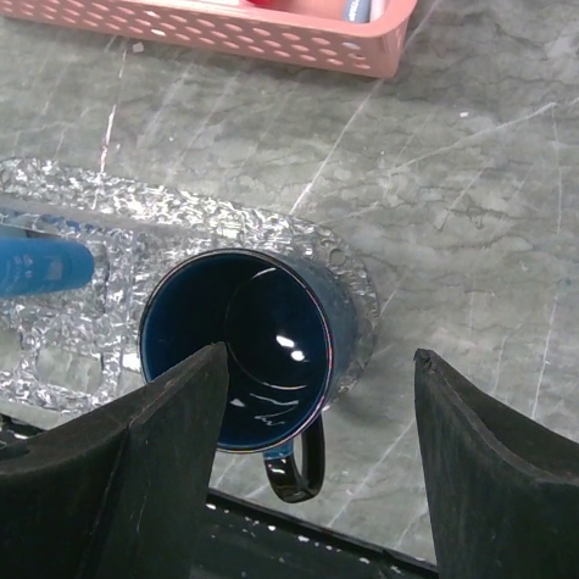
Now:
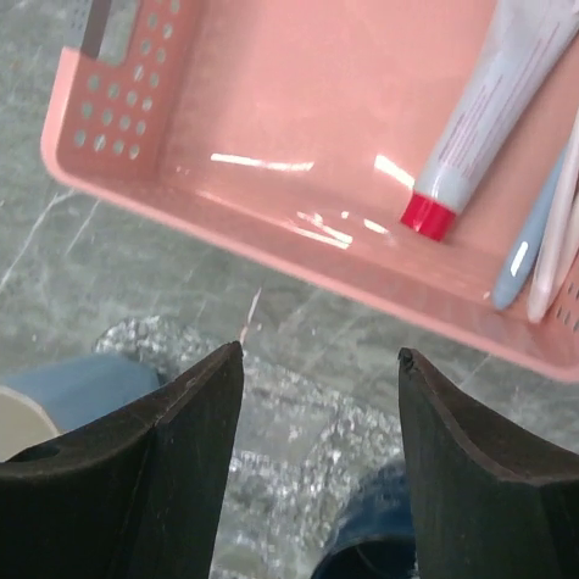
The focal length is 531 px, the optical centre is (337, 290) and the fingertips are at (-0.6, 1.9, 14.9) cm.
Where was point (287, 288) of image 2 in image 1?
[140, 98]
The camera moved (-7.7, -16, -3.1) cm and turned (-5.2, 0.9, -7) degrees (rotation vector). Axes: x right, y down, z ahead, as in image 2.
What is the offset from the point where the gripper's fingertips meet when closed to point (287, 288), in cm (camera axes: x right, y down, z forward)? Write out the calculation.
Same point in image 1: (140, 98)
Lens distortion: small
Without the rotation = (140, 98) rotated by (5.2, -0.9, 7) degrees = (151, 16)
Parallax in y = 16 - 288 = -272 px
Pixels from centre = 16 - 290 = -274 px
Depth = (focal length · move down - pixels from centre · move ahead) / parallax = (531 · (-16) - (-274) · (-3.1)) / (-272) = (-8496 - 849.4) / (-272) = -9345.4 / (-272) = 34.4 cm
Right of the camera = (x - centre x) · depth / focal length = (287 - 337) · 34.4 / 531 = -3.2 cm
Down from the camera = (y - centre y) · depth / focal length = (288 - 290) · 34.4 / 531 = -0.1 cm
Offset = (right, down, depth) - fingertips = (-3.2, -0.1, 34.4) - (-0.6, 1.9, 14.9) = (-2.6, -2.0, 19.5) cm
If I closed now, would that point be between the fingertips? no
